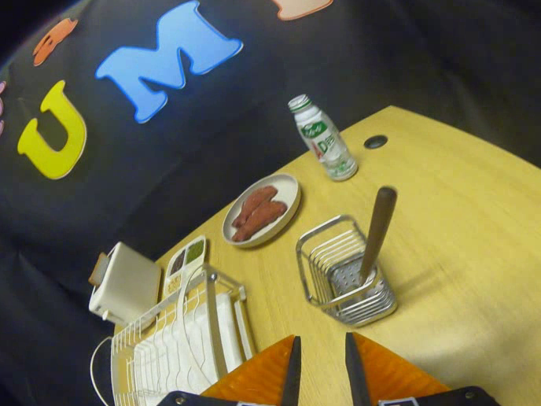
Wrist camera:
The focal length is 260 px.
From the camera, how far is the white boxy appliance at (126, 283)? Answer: It's 53.0 cm away.
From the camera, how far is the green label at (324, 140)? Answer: It's 41.2 cm away.
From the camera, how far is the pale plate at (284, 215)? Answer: It's 45.9 cm away.
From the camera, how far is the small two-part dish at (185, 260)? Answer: It's 61.4 cm away.
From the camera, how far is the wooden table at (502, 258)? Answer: It's 18.5 cm away.
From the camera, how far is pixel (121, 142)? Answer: It's 64.2 cm away.
